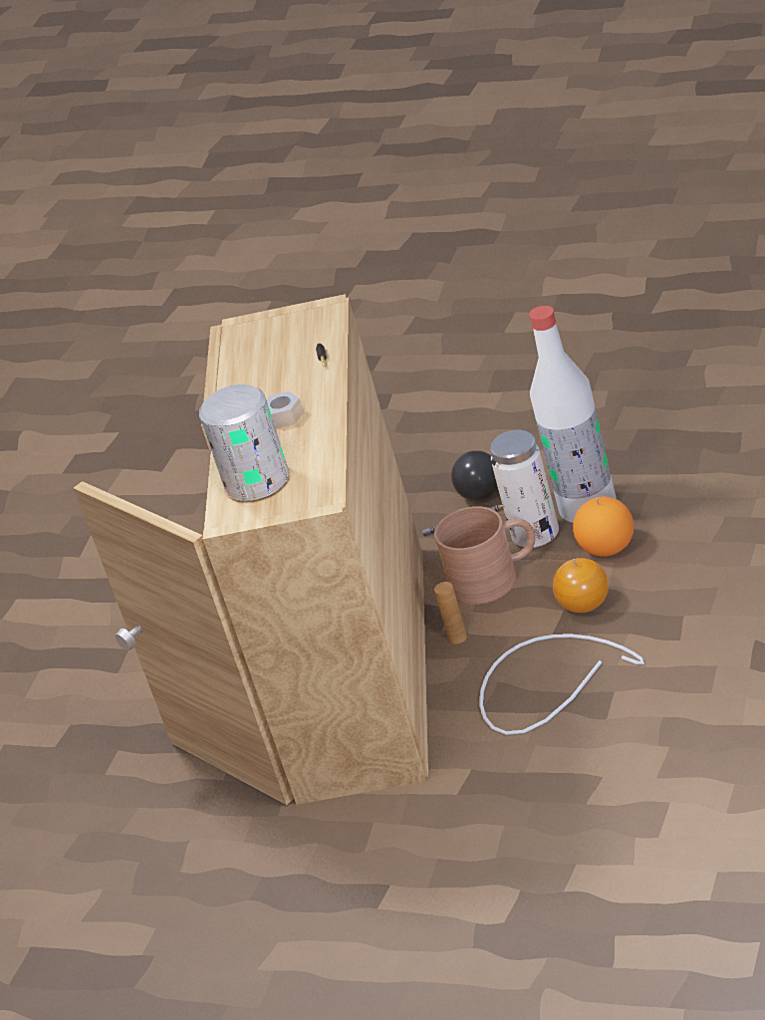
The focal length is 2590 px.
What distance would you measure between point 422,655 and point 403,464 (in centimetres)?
43.2

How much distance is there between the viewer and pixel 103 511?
2.916 meters

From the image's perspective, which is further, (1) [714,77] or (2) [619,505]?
(1) [714,77]

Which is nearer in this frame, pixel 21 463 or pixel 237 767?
pixel 237 767

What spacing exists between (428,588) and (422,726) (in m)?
0.293

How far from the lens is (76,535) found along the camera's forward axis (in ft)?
11.726

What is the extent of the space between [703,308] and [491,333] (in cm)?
30.7

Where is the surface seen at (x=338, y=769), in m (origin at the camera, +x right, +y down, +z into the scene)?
(-0.051, 0.299, 2.993)

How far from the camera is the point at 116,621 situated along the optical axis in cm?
339.5

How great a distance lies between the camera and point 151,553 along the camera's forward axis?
9.473 feet

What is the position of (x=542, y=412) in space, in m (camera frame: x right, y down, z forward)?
(0.199, -0.121, 3.233)

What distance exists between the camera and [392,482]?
319.9 cm

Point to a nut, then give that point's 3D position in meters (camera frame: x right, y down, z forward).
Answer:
(285, 408), at (-0.109, -0.114, 2.923)

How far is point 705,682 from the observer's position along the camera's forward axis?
3025mm

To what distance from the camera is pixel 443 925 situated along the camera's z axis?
110.73 inches

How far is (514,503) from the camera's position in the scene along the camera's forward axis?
3.261 m

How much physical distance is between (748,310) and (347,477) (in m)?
0.992

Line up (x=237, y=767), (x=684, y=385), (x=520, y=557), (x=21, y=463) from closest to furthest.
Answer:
(x=237, y=767) → (x=520, y=557) → (x=684, y=385) → (x=21, y=463)
